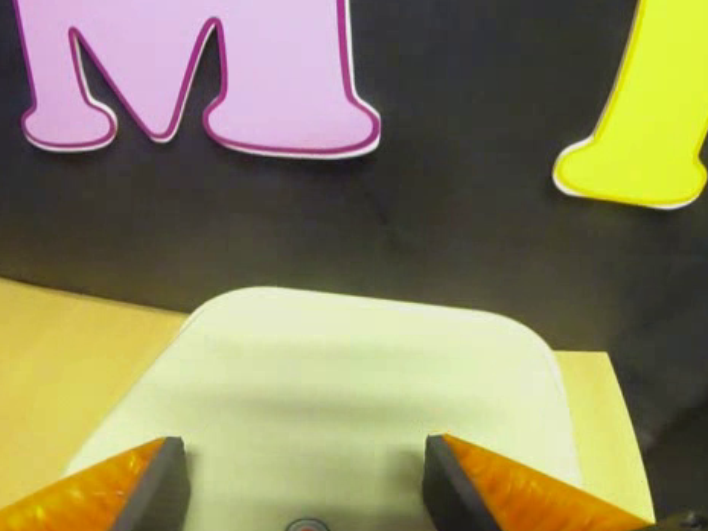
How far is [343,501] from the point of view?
15.6 centimetres

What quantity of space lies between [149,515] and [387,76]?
1.113 feet

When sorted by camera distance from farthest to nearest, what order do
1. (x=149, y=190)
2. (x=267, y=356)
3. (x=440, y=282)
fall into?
(x=440, y=282)
(x=149, y=190)
(x=267, y=356)

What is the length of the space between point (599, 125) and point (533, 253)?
0.160 m

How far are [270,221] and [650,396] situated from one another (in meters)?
0.612

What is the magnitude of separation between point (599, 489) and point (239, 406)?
0.437m

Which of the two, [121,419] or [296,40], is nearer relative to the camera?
[121,419]

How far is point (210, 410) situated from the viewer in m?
0.195

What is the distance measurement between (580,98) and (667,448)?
62.1 centimetres

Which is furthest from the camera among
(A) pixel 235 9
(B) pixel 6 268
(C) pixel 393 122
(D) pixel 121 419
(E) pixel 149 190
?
(B) pixel 6 268

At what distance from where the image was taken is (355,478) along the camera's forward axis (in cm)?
16.6

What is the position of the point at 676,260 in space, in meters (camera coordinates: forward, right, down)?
(0.437, 0.344, -0.001)

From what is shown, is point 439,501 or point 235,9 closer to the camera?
point 439,501

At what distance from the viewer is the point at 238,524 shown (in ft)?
0.473

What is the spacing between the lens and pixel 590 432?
495mm

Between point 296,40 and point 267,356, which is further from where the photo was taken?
point 296,40

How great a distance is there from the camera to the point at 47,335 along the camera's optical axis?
0.584 meters

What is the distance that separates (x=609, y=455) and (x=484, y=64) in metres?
0.475

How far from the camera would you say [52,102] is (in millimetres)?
367

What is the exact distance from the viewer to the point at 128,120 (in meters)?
0.381

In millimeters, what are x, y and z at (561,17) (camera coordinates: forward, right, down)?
(285, 154, -196)

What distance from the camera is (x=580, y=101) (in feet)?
1.086

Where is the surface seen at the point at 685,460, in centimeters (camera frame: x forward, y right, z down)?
(54.9, 50.6, 33.3)
